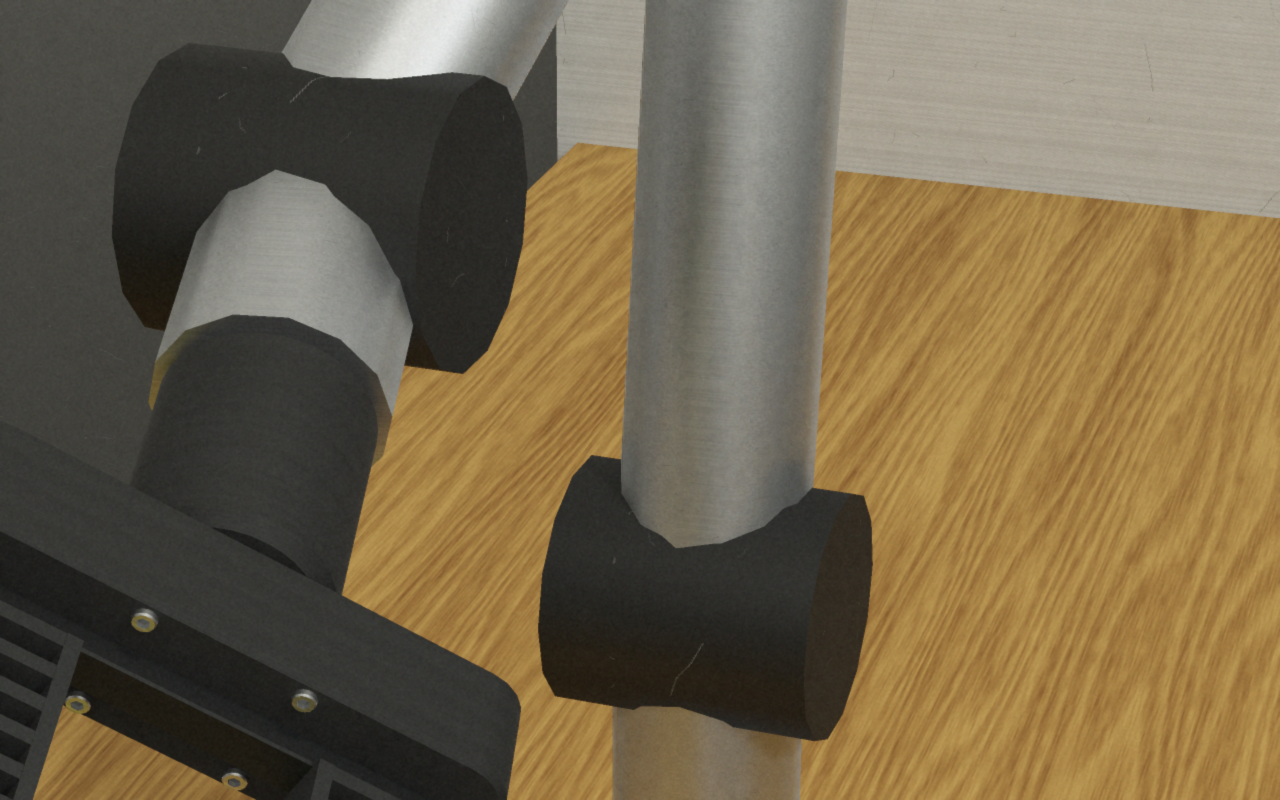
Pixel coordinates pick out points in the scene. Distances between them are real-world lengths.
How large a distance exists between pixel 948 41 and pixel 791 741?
2.875 ft

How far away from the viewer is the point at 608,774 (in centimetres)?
111.7

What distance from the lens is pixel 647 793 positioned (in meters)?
0.840

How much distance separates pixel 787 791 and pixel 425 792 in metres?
0.257

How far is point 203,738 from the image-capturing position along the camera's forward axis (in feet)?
1.940

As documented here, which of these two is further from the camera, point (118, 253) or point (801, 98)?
point (801, 98)

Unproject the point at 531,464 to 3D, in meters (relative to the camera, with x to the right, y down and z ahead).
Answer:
(-0.047, 0.028, 1.358)

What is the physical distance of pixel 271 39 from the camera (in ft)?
14.186

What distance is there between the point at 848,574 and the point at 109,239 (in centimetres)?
286.3

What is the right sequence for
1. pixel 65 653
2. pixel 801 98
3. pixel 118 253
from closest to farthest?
pixel 65 653 → pixel 118 253 → pixel 801 98

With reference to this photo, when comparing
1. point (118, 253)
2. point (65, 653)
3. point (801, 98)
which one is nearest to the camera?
point (65, 653)

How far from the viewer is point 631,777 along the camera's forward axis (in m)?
0.844

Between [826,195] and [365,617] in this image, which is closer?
[365,617]

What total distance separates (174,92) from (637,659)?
20.8 centimetres

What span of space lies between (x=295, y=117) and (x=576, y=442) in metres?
0.704

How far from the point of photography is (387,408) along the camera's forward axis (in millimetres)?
654

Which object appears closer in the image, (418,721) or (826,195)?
(418,721)

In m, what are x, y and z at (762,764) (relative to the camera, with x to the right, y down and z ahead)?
(0.032, 0.097, 0.835)

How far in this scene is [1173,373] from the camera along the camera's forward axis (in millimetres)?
1454

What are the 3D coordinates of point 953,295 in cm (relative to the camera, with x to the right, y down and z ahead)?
(15.3, -5.1, 154.2)

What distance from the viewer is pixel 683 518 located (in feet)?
2.651

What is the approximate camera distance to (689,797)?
2.740 feet

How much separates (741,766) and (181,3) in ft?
12.368
